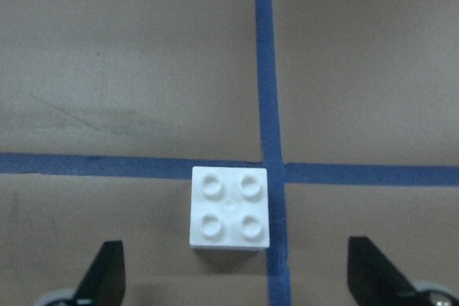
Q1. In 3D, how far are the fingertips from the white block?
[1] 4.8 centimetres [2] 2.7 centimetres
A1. [2]

